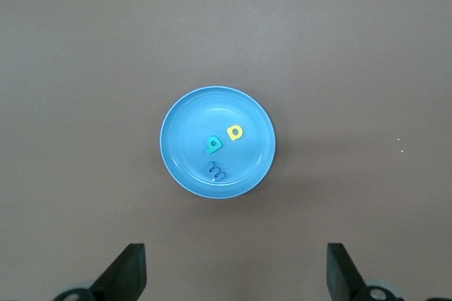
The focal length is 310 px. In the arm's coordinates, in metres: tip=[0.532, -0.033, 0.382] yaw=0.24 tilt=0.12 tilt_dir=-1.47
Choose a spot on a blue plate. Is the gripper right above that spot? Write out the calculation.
Blue plate: at (218, 136)
Going straight down, the gripper lands at: (254, 125)
Gap right in the picture ≈ -0.064 m
Gap up in the picture ≈ -0.018 m
Picture right, in the arm's axes = (cos(yaw), sin(yaw)) = (cos(0.24), sin(0.24)) = (0.971, 0.238)
Picture up, in the arm's axes = (-sin(yaw), cos(yaw)) = (-0.238, 0.971)
Move = gap right × picture right + gap up × picture up = -0.064 × (0.971, 0.238) + (-0.018) × (-0.238, 0.971) = (-0.058, -0.033) m
Target = tip + move = (0.532, -0.033) + (-0.058, -0.033) = (0.474, -0.066) m
Length of the move = √((-0.058)² + (-0.033)²) = 0.067 m
Lined up (within 0.02 m)? 0.067 ≥ 0.02, so no
